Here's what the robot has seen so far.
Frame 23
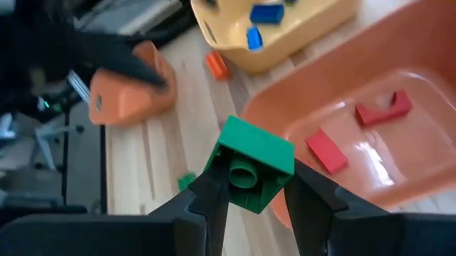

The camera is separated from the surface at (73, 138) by 2140 mm.
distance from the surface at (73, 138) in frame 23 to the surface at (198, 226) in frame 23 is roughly 2546 mm
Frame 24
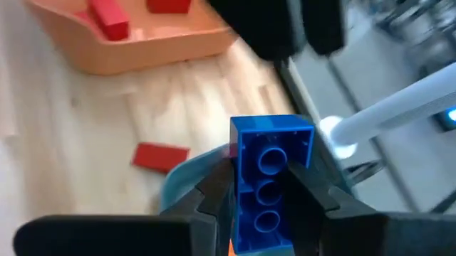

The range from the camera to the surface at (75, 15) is 303 mm.
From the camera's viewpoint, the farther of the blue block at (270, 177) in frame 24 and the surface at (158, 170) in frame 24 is the surface at (158, 170) in frame 24.
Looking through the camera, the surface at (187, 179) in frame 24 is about 223 mm away.
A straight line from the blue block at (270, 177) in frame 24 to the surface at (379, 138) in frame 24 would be 1949 mm long.
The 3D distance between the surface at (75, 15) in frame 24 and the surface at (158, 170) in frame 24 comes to 237 mm.
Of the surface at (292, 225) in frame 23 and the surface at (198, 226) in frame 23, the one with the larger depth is the surface at (292, 225) in frame 23.
